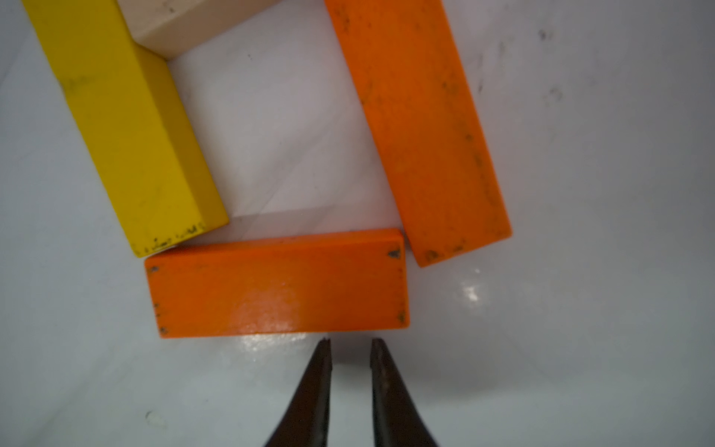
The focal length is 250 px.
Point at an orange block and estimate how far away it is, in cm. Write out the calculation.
Position in the image: (396, 34)
Edge pixels: (372, 134), (471, 99)
Size in the image = sqrt((471 - 372)**2 + (134 - 99)**2) = 105 px
Physical size ~ 2.9 cm
Depth = focal length * physical size / size in the image = 250 * 2.9 / 105 = 6.9 cm
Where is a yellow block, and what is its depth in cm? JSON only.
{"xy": [115, 79], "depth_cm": 7.8}
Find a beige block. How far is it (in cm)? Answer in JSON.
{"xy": [169, 25], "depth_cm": 7.6}
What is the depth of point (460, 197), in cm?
7.4
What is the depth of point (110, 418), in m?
0.12
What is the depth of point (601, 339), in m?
0.09
